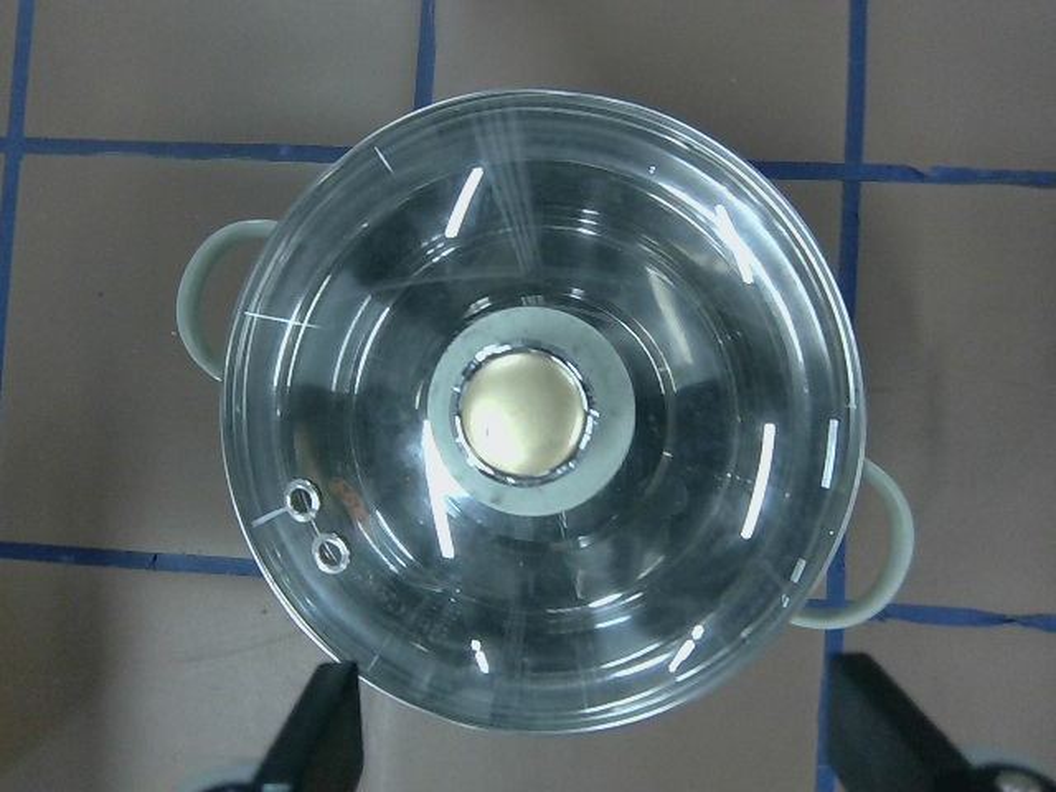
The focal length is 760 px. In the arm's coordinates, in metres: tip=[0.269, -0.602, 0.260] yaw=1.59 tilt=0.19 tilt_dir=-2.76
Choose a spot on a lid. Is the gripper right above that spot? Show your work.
Lid: at (545, 419)
Where the gripper would land: (589, 542)
Offset right in the picture ≈ -0.012 m
Offset up in the picture ≈ 0.058 m
Picture right, in the arm's axes = (cos(yaw), sin(yaw)) = (cos(1.59), sin(1.59)) = (-0.019, 1.000)
Picture up, in the arm's axes = (-sin(yaw), cos(yaw)) = (-1.000, -0.019)
Move = offset right × picture right + offset up × picture up = -0.012 × (-0.019, 1.000) + 0.058 × (-1.000, -0.019) = (-0.058, -0.013) m
Goal = tip + move = (0.269, -0.602) + (-0.058, -0.013) = (0.211, -0.615) m
Length of the move = √((-0.058)² + (-0.013)²) = 0.059 m
Lined up (within 0.02 m)? 0.059 ≥ 0.02, so no
